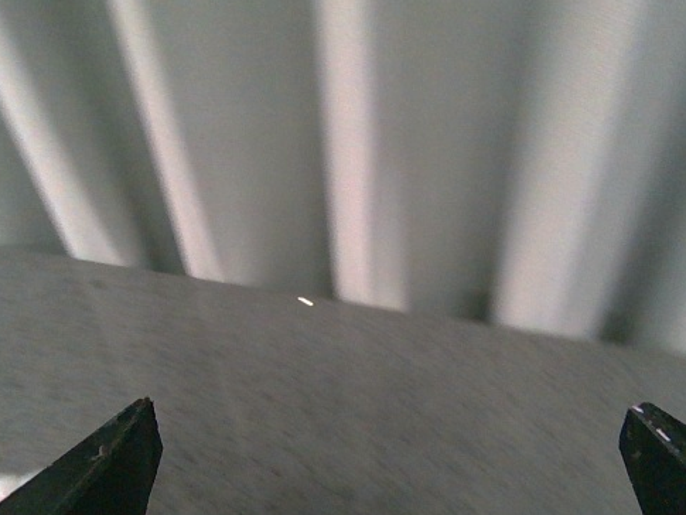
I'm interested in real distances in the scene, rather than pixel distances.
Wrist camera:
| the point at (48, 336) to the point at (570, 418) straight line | 38 centimetres |
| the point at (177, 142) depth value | 37 centimetres |
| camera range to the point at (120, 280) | 49 centimetres |
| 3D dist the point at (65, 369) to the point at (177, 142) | 19 centimetres |
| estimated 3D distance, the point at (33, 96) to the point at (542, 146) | 33 centimetres |
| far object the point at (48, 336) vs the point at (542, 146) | The point at (48, 336) |
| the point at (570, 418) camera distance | 34 centimetres |
